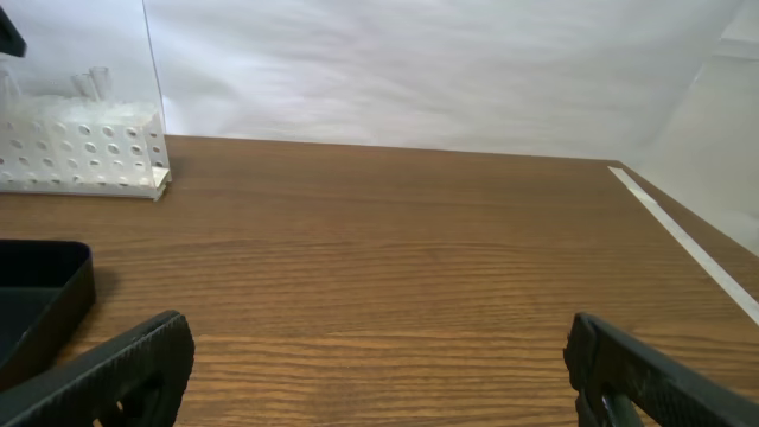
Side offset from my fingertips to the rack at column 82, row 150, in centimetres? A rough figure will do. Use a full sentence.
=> The left-right offset of the rack at column 82, row 150 with respect to the end effector is 31 centimetres left.
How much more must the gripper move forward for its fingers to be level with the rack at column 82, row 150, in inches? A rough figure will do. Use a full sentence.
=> The forward offset of the rack at column 82, row 150 from the gripper's fingertips along the approach axis is 12 inches.
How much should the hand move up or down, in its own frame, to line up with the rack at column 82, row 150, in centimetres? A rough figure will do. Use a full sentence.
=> The up/down move of the end effector in its own frame that lines it up with the rack at column 82, row 150 is 5 centimetres down.
